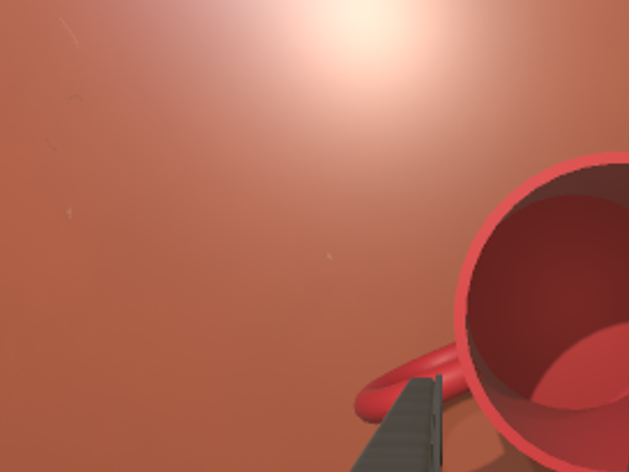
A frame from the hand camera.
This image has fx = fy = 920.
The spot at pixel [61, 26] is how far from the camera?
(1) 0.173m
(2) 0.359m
2
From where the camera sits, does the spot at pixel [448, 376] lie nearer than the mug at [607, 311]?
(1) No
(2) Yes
2
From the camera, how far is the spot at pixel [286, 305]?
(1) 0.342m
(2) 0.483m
1
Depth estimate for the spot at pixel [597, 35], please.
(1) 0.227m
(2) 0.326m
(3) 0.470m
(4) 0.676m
2
